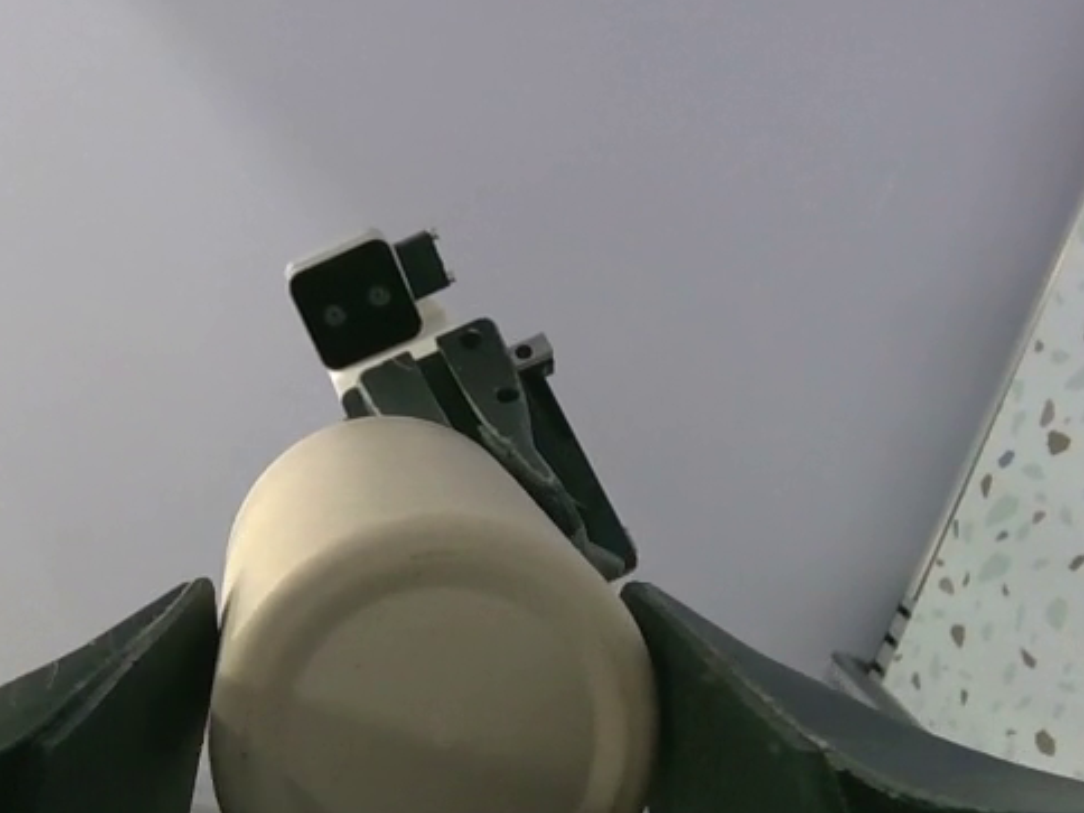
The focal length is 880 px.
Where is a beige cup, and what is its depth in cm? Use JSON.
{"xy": [433, 702], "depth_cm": 11.3}
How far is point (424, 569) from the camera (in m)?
0.11
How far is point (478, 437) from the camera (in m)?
0.27
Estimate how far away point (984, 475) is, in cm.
69.4
